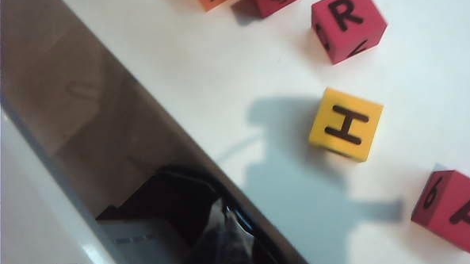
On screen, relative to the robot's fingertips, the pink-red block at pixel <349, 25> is higher.
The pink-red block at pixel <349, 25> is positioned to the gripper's right.
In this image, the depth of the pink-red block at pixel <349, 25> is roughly 32.6 cm.
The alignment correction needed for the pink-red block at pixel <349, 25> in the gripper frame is 8.7 cm to the right and 4.4 cm down.
